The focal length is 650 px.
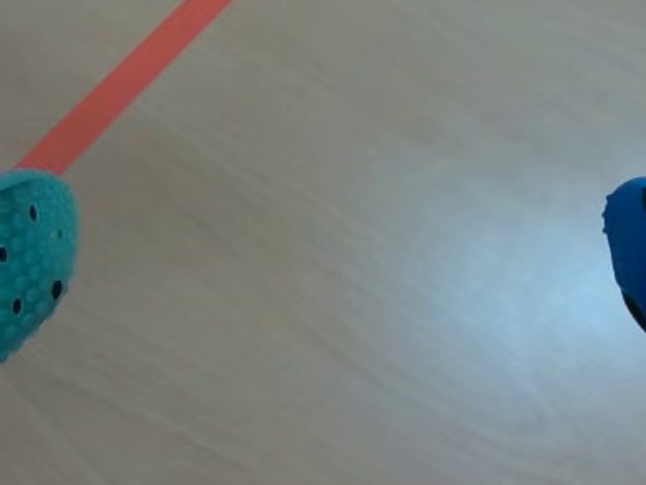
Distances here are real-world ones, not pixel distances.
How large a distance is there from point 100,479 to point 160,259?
91 mm

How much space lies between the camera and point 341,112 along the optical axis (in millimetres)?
328

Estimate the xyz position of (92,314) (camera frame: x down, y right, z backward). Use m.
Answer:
(0.030, -0.098, -0.294)

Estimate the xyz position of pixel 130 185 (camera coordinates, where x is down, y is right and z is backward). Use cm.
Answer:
(-2.7, -8.9, -31.4)

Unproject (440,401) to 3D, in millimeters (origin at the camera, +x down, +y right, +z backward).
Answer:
(68, 51, -281)

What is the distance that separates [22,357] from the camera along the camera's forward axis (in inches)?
11.37

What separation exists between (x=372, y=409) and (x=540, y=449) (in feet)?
0.240

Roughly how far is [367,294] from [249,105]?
0.372ft

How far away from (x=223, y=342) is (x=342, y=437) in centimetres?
6.5

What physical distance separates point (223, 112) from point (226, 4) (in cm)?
6.8

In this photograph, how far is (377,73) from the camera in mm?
336

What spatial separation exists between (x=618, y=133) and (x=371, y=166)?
0.437ft

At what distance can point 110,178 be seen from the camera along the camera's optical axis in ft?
1.035

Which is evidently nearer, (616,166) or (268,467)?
(268,467)

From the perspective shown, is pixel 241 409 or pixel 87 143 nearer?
pixel 241 409

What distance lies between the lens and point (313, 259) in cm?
30.2

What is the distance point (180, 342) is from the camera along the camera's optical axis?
0.290 m

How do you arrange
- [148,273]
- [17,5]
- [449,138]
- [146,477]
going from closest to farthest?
[146,477], [148,273], [449,138], [17,5]

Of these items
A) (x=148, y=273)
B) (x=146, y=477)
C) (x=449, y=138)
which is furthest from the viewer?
(x=449, y=138)

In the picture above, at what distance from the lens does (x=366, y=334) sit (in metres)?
0.291

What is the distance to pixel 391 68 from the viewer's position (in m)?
0.336

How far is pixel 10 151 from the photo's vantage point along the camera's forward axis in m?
0.320
